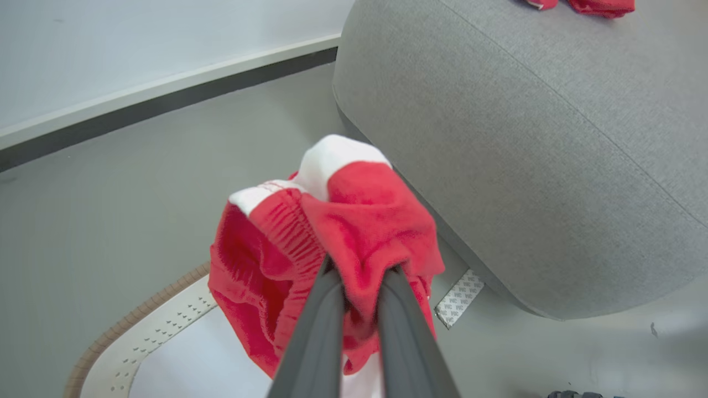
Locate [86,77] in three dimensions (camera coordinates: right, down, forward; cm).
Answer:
(-42.5, -21.0, 40.0)

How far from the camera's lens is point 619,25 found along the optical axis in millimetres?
302

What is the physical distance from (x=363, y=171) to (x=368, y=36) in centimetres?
35.8

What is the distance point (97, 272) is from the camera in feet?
1.243

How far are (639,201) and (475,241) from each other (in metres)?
0.188

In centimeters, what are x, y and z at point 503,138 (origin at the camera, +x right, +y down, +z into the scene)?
(16.7, -8.1, 30.1)

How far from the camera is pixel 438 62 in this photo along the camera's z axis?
12.55 inches

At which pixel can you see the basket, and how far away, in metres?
(149, 326), 0.271 metres

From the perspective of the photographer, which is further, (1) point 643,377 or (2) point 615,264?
(1) point 643,377

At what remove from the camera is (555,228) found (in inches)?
11.83

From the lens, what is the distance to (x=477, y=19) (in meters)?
0.295

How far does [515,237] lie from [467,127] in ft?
0.506

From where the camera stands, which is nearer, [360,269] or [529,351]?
[360,269]

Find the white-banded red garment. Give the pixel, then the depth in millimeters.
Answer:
(332, 220), 86 millimeters

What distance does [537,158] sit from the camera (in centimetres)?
28.6

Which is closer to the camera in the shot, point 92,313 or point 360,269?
point 360,269

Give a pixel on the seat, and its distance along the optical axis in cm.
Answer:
(526, 137), 28.7 cm

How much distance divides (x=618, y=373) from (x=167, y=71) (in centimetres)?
102.2

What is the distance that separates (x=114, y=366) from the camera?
9.71 inches

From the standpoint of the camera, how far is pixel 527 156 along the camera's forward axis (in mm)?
291
